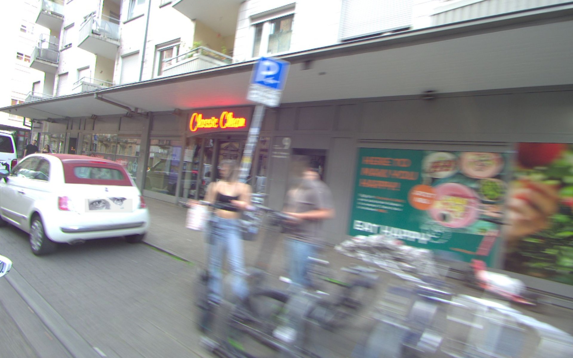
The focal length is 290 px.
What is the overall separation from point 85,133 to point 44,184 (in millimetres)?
13613

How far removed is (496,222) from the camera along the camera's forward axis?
4780mm

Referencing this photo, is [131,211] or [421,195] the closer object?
[131,211]

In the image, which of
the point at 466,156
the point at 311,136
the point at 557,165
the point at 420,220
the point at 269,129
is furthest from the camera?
the point at 269,129

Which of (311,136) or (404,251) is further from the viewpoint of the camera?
(311,136)

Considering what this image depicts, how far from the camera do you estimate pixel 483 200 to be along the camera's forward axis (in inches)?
208

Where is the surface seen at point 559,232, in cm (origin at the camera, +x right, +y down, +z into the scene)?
(430, 69, 467)

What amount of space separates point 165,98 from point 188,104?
713 millimetres

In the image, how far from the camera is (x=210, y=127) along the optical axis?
964cm

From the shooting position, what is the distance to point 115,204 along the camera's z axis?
4.78 m

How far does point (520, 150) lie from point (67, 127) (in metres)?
21.3

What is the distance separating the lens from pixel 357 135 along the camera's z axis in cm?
673

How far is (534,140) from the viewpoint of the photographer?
4.91m

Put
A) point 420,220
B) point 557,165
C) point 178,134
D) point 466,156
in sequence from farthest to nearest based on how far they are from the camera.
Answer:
1. point 178,134
2. point 420,220
3. point 466,156
4. point 557,165

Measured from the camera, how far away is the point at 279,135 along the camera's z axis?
26.5 feet

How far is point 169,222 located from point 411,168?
600 centimetres

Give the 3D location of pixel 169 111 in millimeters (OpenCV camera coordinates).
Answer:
(-4534, -2769, 11267)

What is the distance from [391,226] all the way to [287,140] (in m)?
3.40

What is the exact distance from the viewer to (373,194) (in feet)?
21.1

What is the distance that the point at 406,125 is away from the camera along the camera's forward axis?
6147 millimetres

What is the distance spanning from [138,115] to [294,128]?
7.48 meters

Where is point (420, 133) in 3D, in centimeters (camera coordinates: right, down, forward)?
(267, -104, 595)

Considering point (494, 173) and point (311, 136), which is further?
point (311, 136)
